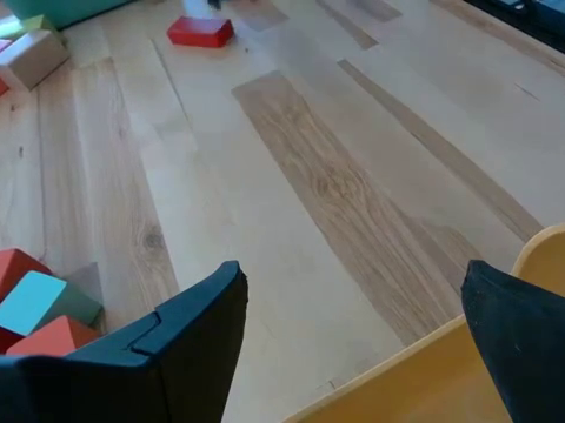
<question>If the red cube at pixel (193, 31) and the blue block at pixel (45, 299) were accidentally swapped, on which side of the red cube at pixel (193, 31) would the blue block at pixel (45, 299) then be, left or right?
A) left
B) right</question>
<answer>B)</answer>
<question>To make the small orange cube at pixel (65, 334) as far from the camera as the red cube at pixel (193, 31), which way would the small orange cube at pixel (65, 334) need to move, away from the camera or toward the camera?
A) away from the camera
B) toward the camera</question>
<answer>A)</answer>
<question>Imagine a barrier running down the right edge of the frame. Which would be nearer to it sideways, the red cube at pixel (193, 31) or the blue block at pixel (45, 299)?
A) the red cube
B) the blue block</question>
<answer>A)</answer>
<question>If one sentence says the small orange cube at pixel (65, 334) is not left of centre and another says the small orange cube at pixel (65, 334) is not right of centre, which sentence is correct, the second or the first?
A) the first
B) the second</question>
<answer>B)</answer>
